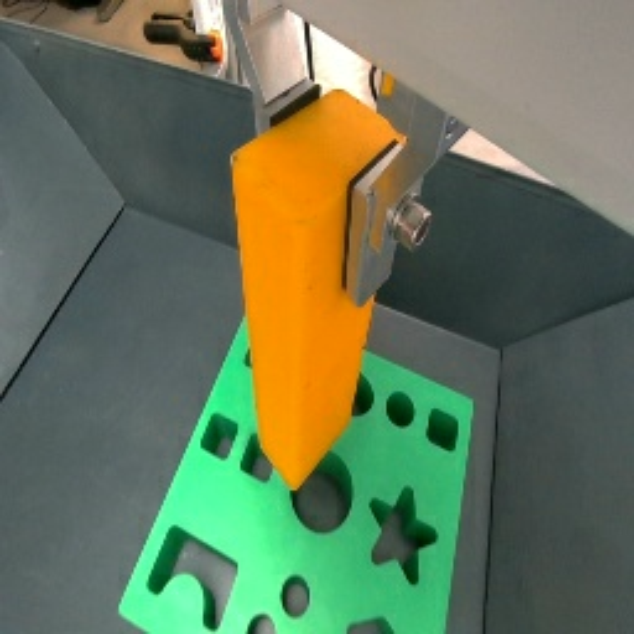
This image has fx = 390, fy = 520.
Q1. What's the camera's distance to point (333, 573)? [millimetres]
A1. 297

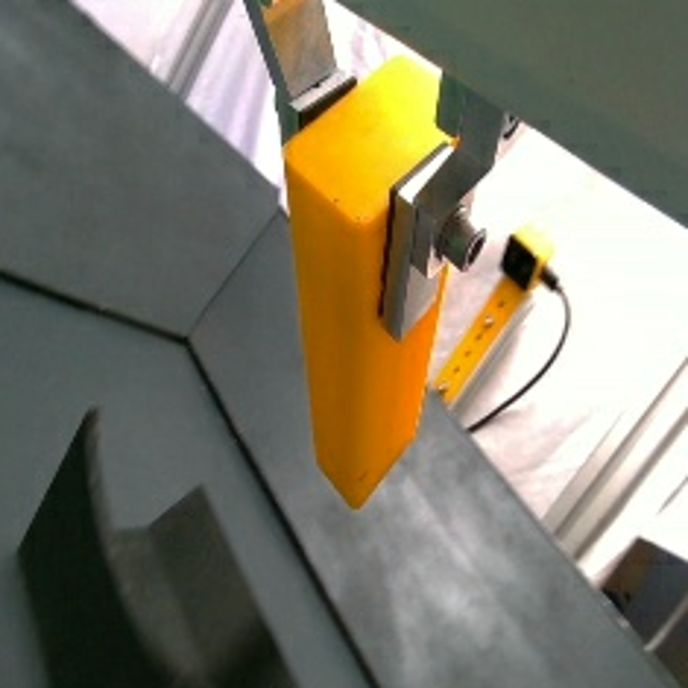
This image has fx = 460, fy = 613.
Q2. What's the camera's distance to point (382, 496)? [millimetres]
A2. 441

